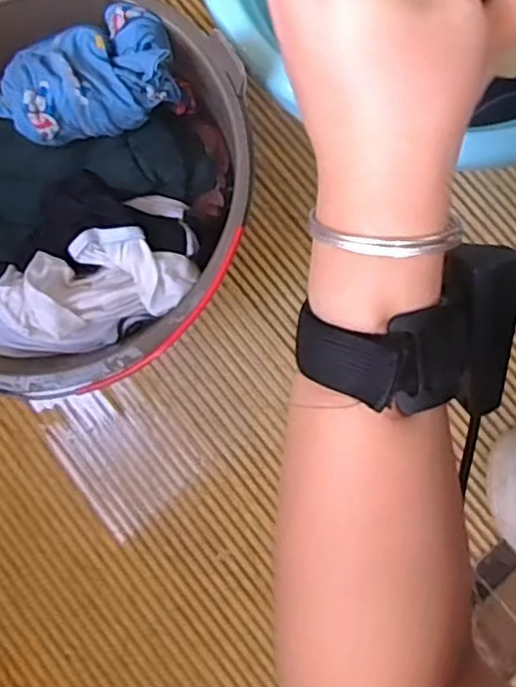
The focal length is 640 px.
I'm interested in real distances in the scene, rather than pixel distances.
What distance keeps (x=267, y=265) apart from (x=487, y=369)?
339mm

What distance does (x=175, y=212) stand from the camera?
47.2 cm

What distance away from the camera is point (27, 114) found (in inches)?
16.13

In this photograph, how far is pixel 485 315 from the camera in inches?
10.62

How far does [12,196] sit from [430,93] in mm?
355

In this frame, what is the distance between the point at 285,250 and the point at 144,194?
164mm

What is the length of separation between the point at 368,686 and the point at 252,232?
1.372ft

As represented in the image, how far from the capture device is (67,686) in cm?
62.8

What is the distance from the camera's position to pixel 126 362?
434mm

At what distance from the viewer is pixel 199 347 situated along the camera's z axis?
1.976 ft

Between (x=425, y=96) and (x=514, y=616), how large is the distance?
515mm

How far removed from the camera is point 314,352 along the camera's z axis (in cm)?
24.3

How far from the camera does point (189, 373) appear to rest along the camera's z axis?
60.6cm

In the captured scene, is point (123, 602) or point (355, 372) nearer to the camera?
point (355, 372)

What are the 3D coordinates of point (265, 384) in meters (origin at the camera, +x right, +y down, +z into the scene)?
(0.012, 0.026, 0.599)

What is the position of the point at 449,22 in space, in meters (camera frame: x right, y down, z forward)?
(0.067, -0.113, 0.198)

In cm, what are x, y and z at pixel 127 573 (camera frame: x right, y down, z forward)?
(-10.3, 17.8, 62.6)

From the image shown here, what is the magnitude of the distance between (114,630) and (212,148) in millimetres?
410

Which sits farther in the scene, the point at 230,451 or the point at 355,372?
the point at 230,451

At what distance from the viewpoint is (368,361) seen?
221mm
